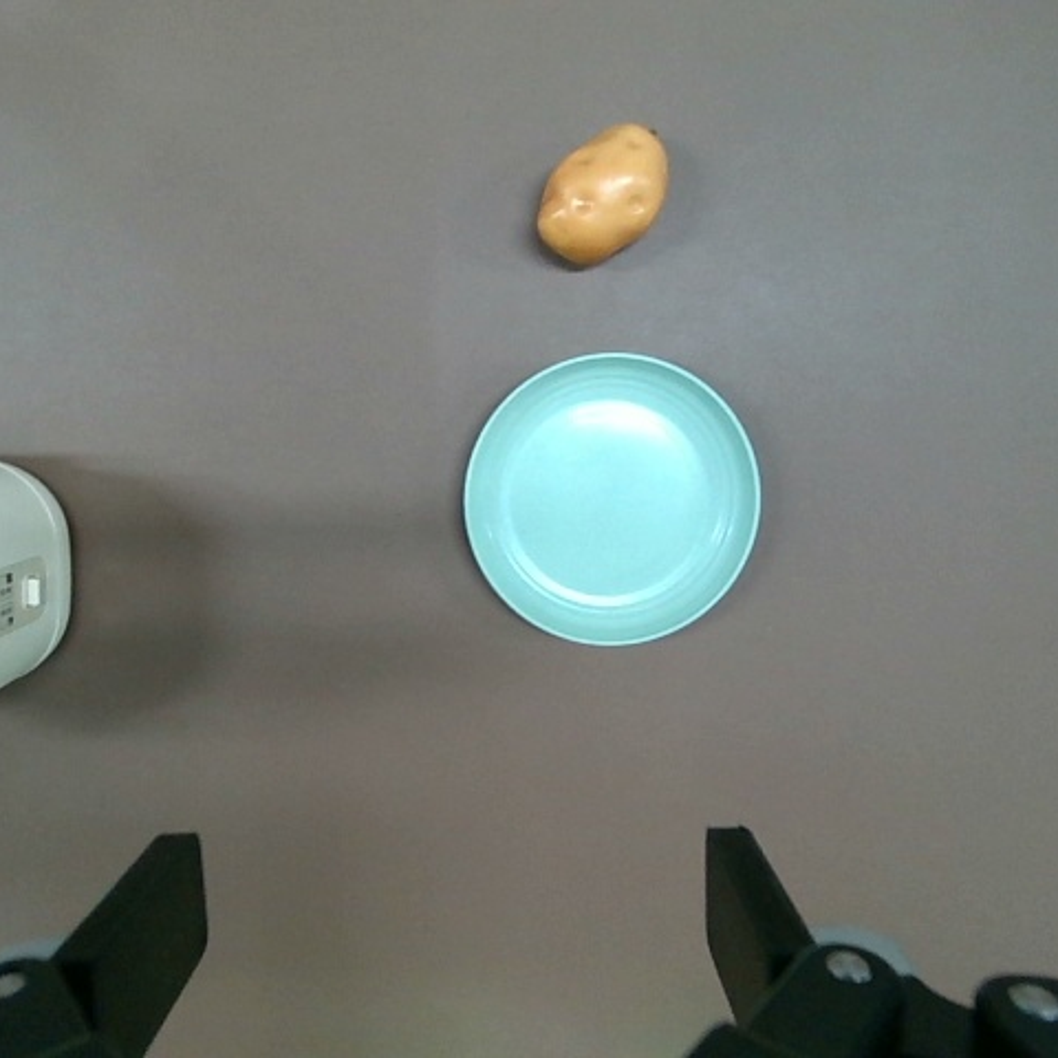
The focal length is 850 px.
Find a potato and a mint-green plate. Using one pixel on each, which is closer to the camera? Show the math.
Potato: pixel (605, 195), depth ~ 51.6 cm
Mint-green plate: pixel (613, 499), depth ~ 59.1 cm
Compare the depths: 51.6 < 59.1
Answer: potato
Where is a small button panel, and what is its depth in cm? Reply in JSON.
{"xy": [7, 596], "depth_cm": 51.7}
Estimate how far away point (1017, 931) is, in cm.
63.9
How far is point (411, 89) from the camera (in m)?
0.56
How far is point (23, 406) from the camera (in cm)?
59.9
